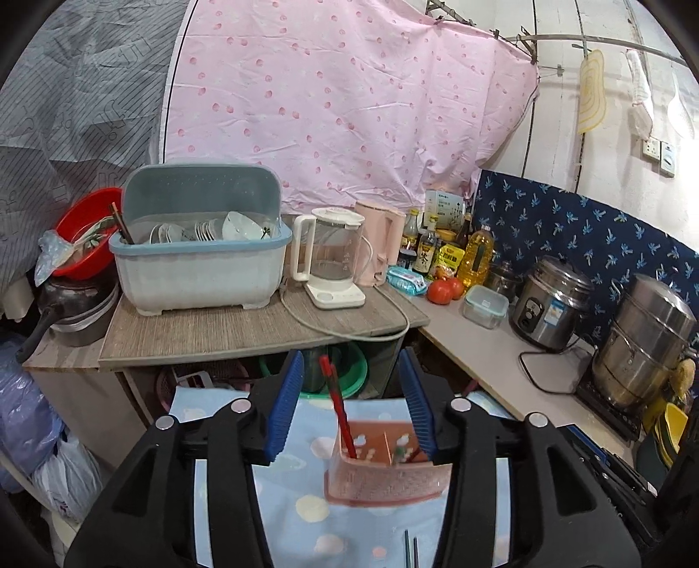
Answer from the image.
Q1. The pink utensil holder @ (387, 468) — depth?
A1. 9.3 in

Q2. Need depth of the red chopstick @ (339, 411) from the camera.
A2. 10.8 in

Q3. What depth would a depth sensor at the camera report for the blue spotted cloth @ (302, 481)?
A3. 12.5 in

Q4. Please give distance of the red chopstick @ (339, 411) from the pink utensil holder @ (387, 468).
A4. 3.3 in

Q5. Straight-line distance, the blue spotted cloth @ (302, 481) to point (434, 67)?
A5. 51.5 in

